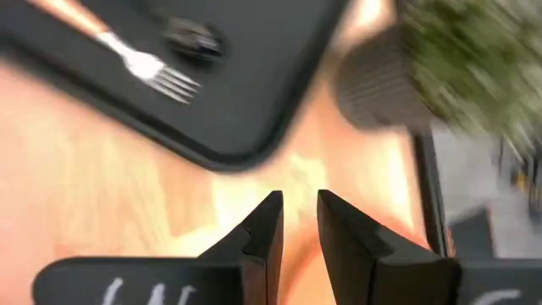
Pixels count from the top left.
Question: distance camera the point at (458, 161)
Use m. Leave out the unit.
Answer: 1.835

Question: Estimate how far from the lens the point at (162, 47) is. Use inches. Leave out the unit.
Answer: 10.5

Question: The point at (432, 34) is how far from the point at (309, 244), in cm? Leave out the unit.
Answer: 24.4

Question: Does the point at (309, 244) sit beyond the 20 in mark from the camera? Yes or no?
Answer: No.

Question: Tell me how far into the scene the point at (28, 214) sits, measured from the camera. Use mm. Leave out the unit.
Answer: 223

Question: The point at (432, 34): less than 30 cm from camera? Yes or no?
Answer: Yes.

